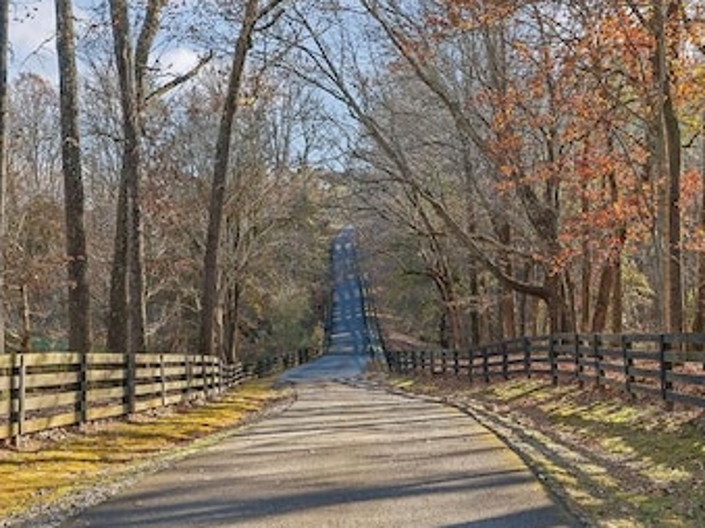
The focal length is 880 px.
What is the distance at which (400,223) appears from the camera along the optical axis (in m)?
29.1

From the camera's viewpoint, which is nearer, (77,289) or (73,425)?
(73,425)

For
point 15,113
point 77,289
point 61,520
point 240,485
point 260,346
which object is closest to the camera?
point 61,520

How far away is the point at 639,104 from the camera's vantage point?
1864 cm

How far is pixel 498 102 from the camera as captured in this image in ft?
65.2

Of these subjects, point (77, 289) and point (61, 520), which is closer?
point (61, 520)

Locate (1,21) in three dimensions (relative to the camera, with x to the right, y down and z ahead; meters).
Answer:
(-6.88, -4.74, 17.08)

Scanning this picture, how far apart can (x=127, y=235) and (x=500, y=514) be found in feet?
49.2

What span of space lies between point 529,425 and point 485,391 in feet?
25.7

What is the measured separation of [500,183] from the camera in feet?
68.2

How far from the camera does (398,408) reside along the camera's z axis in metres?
16.9

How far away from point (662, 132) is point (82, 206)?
10.9m

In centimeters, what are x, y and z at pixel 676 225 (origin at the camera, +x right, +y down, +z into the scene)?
(558, -66, 1517)

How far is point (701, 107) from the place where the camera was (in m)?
17.1

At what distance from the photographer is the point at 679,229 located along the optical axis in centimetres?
1527

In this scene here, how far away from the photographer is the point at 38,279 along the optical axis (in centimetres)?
2721

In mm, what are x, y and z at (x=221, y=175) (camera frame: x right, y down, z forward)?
(-3443, -2321, 22965)

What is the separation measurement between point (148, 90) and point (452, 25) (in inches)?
284

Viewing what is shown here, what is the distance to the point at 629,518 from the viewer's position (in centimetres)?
618

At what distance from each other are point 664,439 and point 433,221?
74.4ft

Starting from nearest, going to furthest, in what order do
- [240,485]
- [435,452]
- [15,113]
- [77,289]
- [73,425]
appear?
1. [240,485]
2. [435,452]
3. [73,425]
4. [77,289]
5. [15,113]

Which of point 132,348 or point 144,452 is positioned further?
point 132,348

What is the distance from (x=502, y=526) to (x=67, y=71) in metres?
13.5
